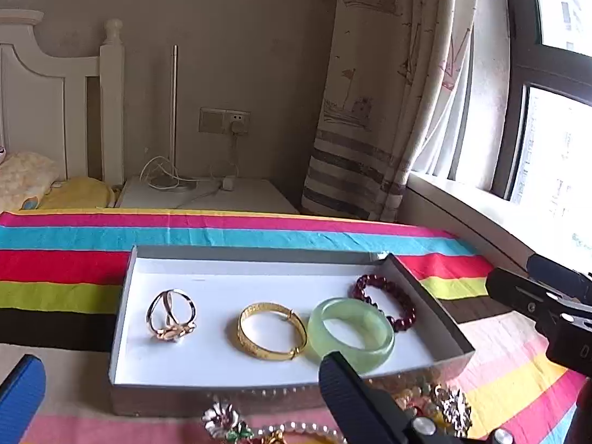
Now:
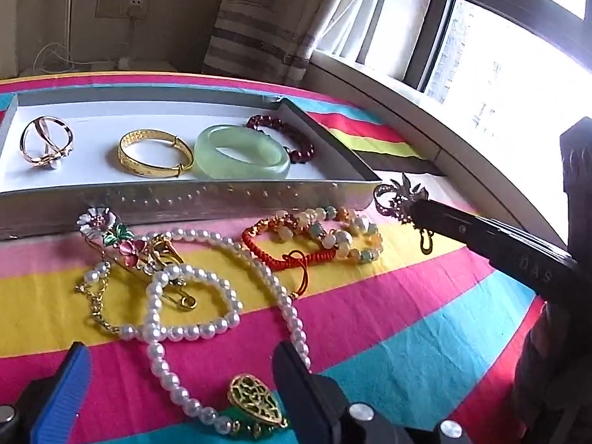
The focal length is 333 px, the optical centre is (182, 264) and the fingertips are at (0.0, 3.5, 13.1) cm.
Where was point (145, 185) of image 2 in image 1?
[265, 385]
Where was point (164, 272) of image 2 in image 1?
out of view
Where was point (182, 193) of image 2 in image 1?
[296, 386]
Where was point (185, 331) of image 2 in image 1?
out of view
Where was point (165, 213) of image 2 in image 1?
[280, 402]
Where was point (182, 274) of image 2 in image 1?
out of view
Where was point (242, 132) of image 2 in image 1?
[351, 305]
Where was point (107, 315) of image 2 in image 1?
out of view
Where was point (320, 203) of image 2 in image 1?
[417, 381]
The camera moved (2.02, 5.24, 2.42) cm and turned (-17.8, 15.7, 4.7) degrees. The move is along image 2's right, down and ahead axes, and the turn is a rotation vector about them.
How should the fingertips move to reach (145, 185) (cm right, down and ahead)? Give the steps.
In image 1: (265, 385)
Lens distortion: too large to triangulate
Depth ≈ 17.4 cm
Right of the camera = (x - centre x) * depth / focal length = (145 - 182) * 17.4 / 333 = -1.9 cm
Down from the camera = (y - centre y) * depth / focal length = (185 - 264) * 17.4 / 333 = -4.1 cm
Offset = (right, down, depth) - fingertips = (-1.9, -4.1, 17.4) - (0.0, 3.5, 13.1) = (-1.9, -7.6, 4.3) cm
Between the fingers? no
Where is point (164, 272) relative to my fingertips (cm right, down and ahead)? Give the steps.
In image 1: out of view, so can't triangulate
Depth ≈ 15.9 cm
Right of the camera = (x - centre x) * depth / focal length = (164 - 182) * 15.9 / 333 = -0.9 cm
Down from the camera = (y - centre y) * depth / focal length = (272 - 264) * 15.9 / 333 = 0.4 cm
Offset = (right, down, depth) - fingertips = (-0.9, 0.4, 15.9) - (0.0, 3.5, 13.1) = (-0.9, -3.1, 2.8) cm
Between the fingers? no
